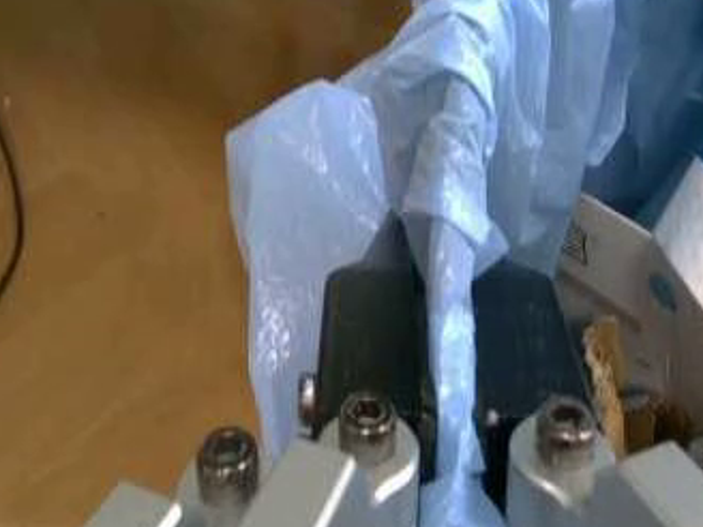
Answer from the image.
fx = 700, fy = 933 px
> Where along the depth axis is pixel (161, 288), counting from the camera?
0.982 m
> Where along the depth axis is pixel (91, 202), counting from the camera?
0.994 m
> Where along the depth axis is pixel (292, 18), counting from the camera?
1.276 m
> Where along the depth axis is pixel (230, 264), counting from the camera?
1.033 m
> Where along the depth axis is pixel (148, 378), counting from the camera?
0.926 m
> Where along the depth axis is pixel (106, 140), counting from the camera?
1.041 m
